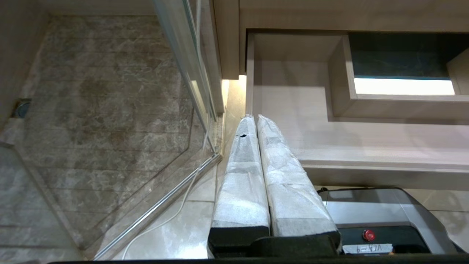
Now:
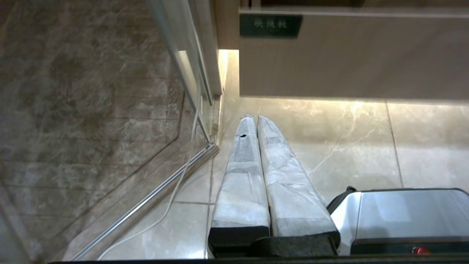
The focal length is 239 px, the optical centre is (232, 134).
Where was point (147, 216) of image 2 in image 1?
[165, 212]
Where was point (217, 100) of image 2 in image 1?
[220, 117]
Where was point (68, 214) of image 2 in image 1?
[102, 211]
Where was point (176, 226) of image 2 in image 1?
[189, 219]
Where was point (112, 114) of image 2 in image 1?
[134, 129]
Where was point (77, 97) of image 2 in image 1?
[104, 114]
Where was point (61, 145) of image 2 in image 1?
[93, 155]
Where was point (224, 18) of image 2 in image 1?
[227, 60]
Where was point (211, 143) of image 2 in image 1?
[216, 153]
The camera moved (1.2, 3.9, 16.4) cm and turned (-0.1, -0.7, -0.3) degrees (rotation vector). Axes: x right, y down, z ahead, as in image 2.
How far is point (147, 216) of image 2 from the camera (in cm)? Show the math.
Match in image 1: (165, 212)
Lens distortion: small
Without the rotation = (165, 212) rotated by (0.1, 0.7, 0.3) degrees = (168, 211)
Shift in x = 168 − 147 = 21 px
Pixels from centre = 168 − 232 = -64 px
Depth = (focal length × move right − pixels from centre × move ahead) ÷ shift = (239 × 1.2 − (-64) × 16.4) ÷ 21 = (286.8 − (-1049.6)) ÷ 21 = 1336.4 ÷ 21 = 63.6 cm
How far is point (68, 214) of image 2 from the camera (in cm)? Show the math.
Match in image 1: (102, 211)
Lens distortion: small
Without the rotation = (102, 211) rotated by (0.1, 0.7, 0.3) degrees = (105, 209)
Shift in x = 105 − 68 = 37 px
Pixels from centre = 105 − 232 = -127 px
Depth = (focal length × move right − pixels from centre × move ahead) ÷ shift = (239 × 1.2 − (-127) × 16.4) ÷ 37 = (286.8 − (-2082.8)) ÷ 37 = 2369.6 ÷ 37 = 64.0 cm
